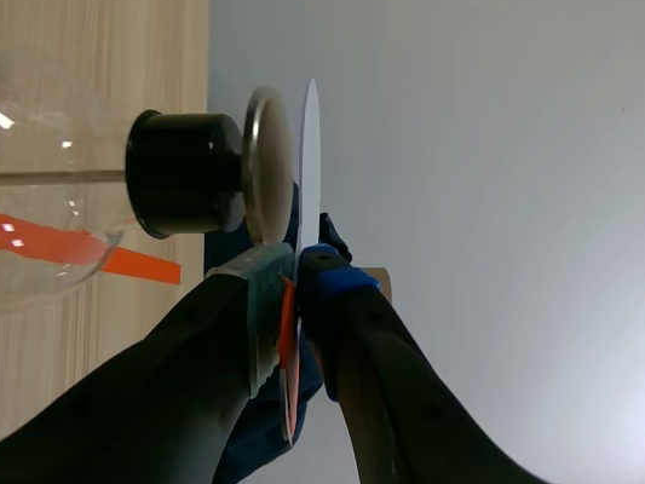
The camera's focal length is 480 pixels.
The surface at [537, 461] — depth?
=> Its depth is about 62.0 inches.
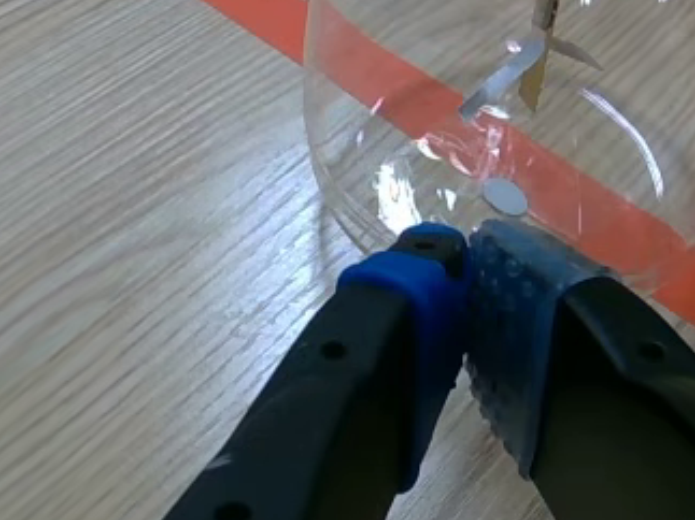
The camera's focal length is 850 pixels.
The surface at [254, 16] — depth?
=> Its depth is about 9.4 inches.
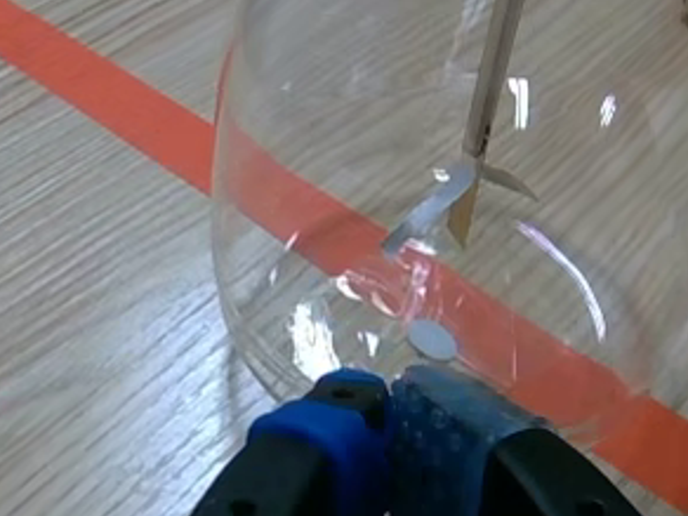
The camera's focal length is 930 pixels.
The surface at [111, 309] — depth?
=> Its depth is about 8.0 inches.
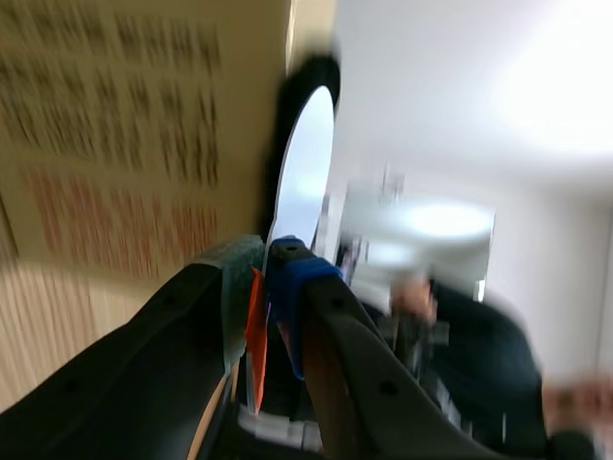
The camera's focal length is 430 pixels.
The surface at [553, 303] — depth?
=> Its depth is about 90.5 inches.
